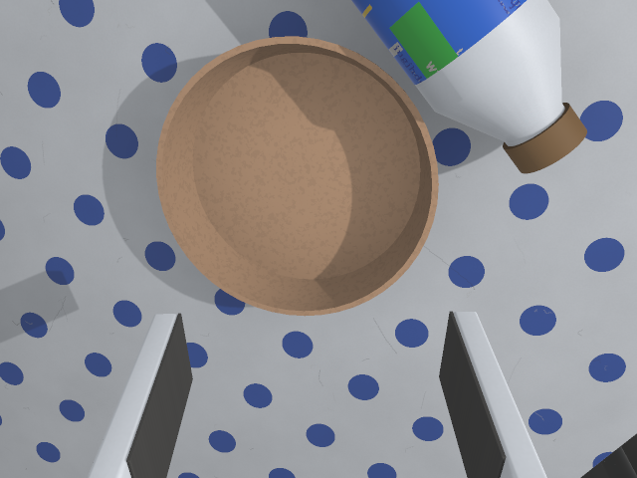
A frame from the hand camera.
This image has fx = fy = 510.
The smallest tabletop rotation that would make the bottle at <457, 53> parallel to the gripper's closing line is 50 degrees.
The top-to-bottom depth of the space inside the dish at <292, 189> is 3 cm.
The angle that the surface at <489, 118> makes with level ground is 46 degrees.
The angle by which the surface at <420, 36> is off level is 34 degrees.
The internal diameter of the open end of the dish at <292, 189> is 13 cm.
